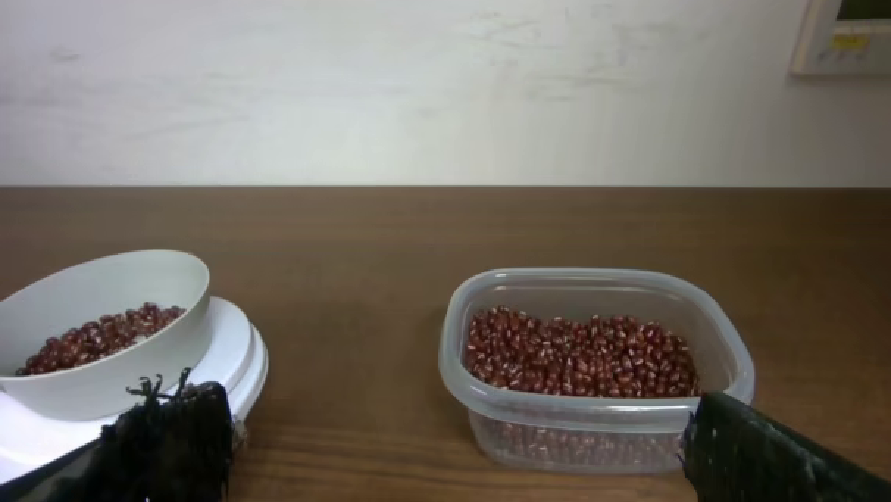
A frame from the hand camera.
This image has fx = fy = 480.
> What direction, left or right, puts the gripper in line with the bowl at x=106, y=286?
Compared with the jaws, the bowl at x=106, y=286 is off to the left.
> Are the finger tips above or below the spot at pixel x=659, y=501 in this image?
In the image, the finger tips are above the spot at pixel x=659, y=501.
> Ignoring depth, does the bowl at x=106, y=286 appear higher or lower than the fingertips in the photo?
The bowl at x=106, y=286 is higher in the photo.
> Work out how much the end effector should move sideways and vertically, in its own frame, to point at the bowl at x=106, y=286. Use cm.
The in-plane displacement from the gripper axis to the bowl at x=106, y=286 amounts to 24.8 centimetres left and 9.4 centimetres down.
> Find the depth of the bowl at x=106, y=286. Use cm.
The scene depth at the bowl at x=106, y=286 is 32.4 centimetres.
